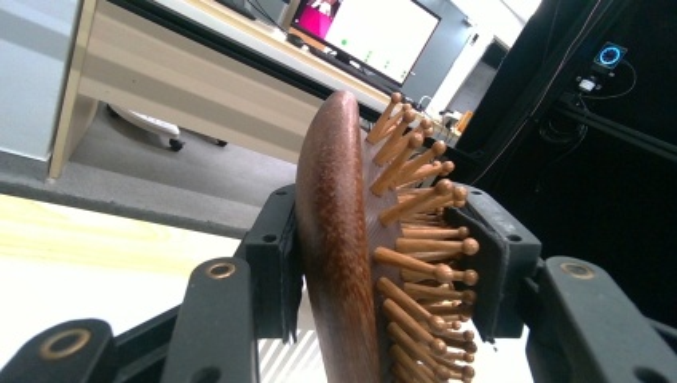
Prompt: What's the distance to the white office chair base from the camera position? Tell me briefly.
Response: I'd estimate 1662 mm.

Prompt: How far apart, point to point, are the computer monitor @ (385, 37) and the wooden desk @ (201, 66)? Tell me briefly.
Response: Approximately 878 mm.

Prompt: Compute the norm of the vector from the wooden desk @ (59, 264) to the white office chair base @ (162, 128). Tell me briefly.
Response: Roughly 1605 mm.

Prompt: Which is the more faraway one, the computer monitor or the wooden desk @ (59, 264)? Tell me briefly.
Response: The computer monitor, it's more distant.

